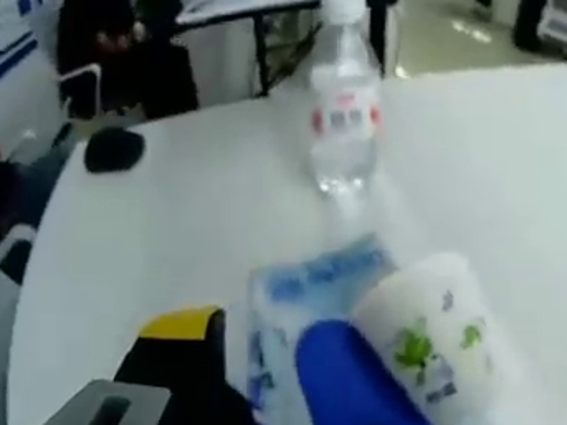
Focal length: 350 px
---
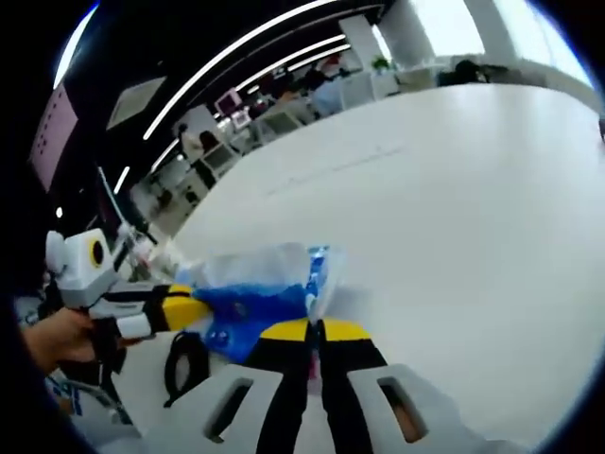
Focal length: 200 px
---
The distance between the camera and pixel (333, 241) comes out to 24.2 centimeters.
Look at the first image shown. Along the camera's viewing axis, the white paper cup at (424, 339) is 14.8 centimeters out.
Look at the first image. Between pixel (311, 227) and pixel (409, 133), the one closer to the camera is pixel (311, 227).
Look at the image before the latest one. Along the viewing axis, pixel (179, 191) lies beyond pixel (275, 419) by 17.4 centimeters.
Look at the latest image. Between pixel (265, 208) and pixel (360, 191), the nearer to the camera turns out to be pixel (360, 191).
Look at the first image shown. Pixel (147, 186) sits 37.9 centimeters from the camera.
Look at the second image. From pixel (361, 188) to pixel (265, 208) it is 19.6 centimeters.
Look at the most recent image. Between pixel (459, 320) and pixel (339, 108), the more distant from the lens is pixel (339, 108).
